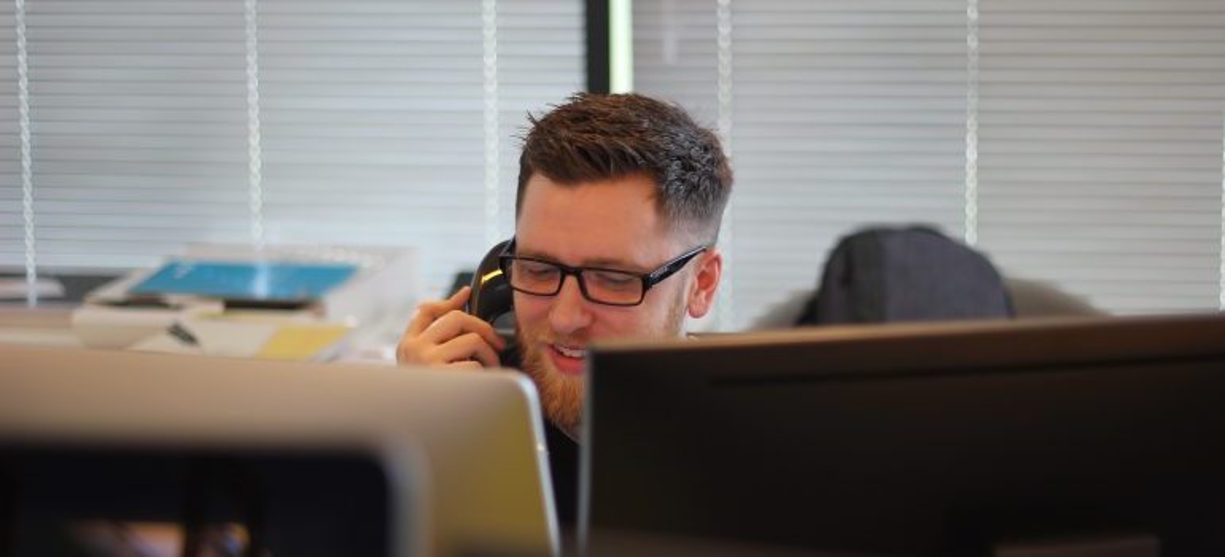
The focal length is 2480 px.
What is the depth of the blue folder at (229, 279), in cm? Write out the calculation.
Edges: (144, 278), (344, 282)
Physical size ≈ 21.3 cm
Size in the image = √((344 - 144)² + (282 - 278)²) = 200 px
Depth = focal length · physical size / size in the image = 2480 · 21.3 / 200 = 264.1 cm
